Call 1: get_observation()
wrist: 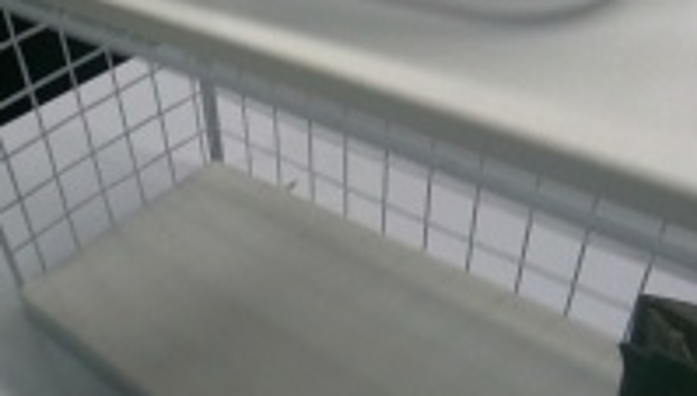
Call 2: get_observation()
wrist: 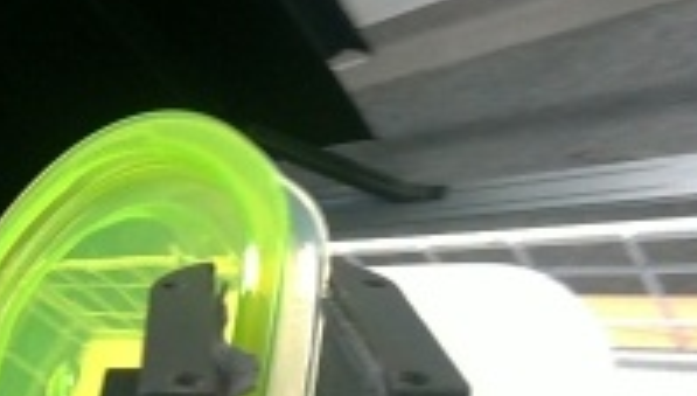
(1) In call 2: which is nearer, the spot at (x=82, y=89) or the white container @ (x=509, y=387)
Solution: white container @ (x=509, y=387)
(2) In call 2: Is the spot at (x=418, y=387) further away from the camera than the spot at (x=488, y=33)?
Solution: No
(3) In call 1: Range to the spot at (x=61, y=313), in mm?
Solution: 367
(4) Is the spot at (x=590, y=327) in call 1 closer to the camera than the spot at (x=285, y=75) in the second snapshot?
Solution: Yes
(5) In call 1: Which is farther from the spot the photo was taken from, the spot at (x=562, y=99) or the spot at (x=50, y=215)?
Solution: spot at (x=50, y=215)
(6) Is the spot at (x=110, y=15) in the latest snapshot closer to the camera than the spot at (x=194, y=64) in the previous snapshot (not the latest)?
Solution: No
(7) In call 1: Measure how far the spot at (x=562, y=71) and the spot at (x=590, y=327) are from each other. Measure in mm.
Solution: 223
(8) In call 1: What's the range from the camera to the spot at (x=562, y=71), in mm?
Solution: 159
